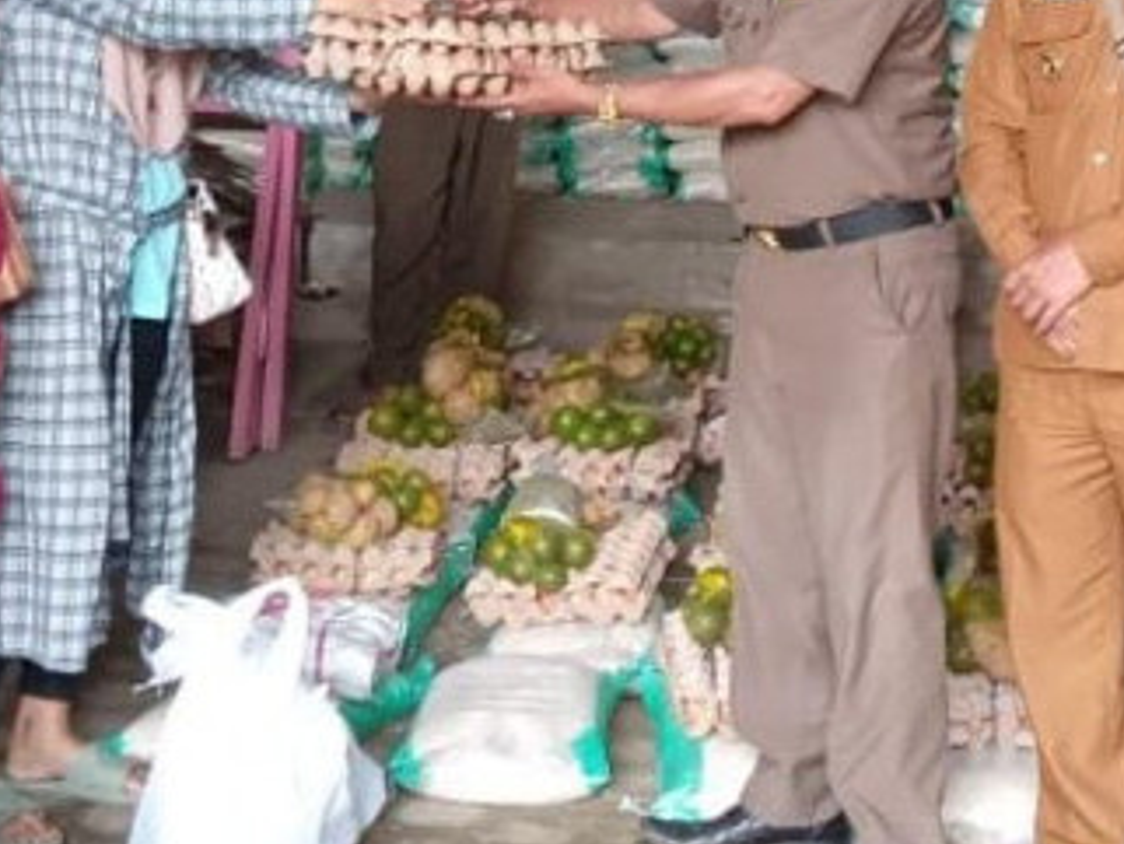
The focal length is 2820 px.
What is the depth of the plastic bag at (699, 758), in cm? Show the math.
Opposite edges: (659, 667), (659, 820)
Real span ~ 26.9 cm
Apparent span = 820 - 667 = 153 px
Distance = focal length * real span / apparent span = 2820 * 26.9 / 153 = 495.8 cm
